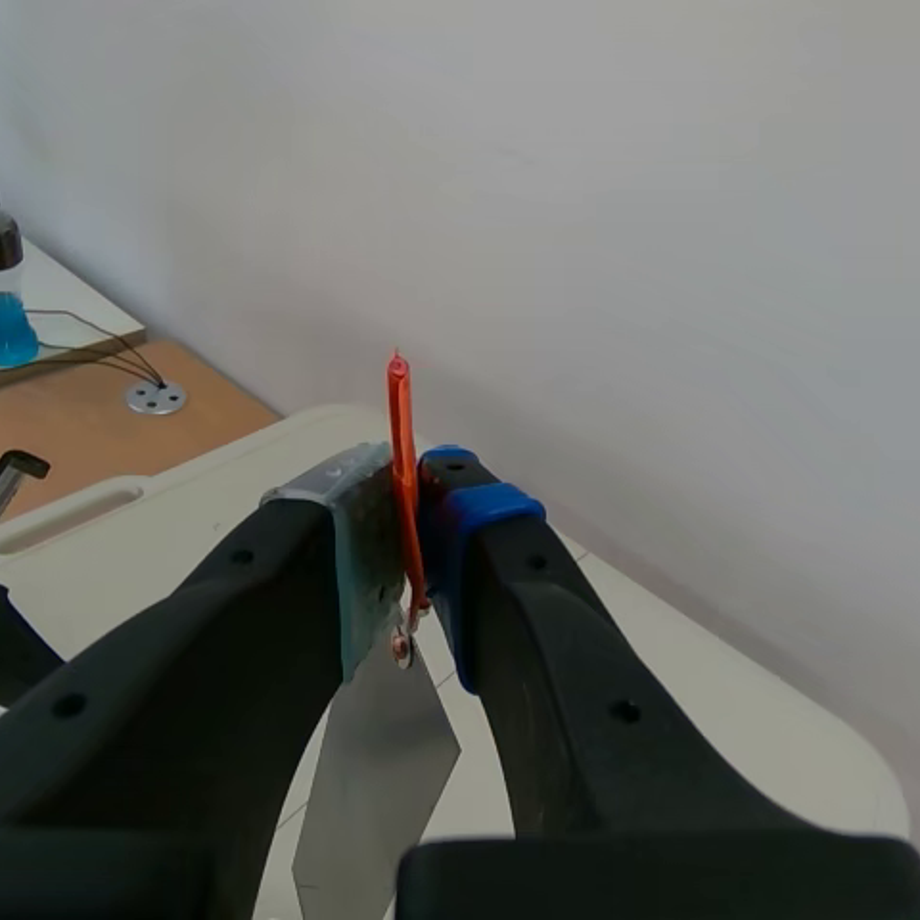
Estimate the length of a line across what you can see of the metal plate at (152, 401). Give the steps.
True size ≈ 7.1 cm
Opposite edges: (127, 398), (184, 398)
Apparent size = 184 - 127 = 57 px
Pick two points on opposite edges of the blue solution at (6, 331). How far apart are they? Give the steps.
True size ≈ 9.5 cm
Opposite edges: (6, 292), (6, 367)
Apparent size = 367 - 292 = 75 px
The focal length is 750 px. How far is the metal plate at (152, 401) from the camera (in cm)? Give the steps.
Depth = focal length × true size / apparent size = 750 × 7.1 / 57 = 93.4 cm
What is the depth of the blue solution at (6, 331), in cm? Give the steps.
Depth = focal length × true size / apparent size = 750 × 9.5 / 75 = 95.0 cm
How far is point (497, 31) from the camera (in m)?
0.61
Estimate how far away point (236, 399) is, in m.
1.01
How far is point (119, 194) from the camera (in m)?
1.03
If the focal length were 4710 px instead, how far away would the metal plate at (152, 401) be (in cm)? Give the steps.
Depth = focal length × true size / apparent size = 4710 × 7.1 / 57 = 586.7 cm
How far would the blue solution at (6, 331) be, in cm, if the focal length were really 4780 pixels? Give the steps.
Depth = focal length × true size / apparent size = 4780 × 9.5 / 75 = 605.5 cm
